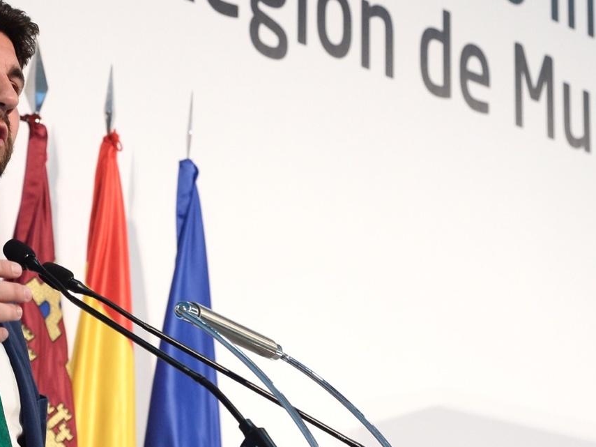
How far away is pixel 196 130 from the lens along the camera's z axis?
14.2 feet

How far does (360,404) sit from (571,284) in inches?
48.7

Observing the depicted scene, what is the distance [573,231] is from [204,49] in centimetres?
175

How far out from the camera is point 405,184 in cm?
493

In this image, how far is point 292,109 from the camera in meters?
4.63

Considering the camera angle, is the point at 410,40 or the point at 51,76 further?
the point at 410,40

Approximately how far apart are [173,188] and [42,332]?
0.75 metres

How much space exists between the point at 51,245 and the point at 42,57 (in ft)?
1.83

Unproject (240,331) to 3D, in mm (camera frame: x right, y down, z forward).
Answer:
(-75, 140, 1973)

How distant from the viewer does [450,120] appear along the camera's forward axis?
16.9 feet

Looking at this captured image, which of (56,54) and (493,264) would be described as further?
(493,264)

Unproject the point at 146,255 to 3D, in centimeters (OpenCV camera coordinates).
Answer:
(-42, 9, 415)

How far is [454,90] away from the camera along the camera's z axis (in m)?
5.18

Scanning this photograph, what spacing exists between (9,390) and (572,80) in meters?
3.78

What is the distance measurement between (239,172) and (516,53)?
1.47m

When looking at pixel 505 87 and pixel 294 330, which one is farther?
pixel 505 87

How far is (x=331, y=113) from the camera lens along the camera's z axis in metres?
4.74

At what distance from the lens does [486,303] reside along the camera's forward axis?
5095mm

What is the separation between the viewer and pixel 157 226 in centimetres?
419

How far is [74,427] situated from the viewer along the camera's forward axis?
3.68 metres

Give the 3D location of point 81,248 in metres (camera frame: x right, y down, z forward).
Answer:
(-0.58, 0.07, 4.01)
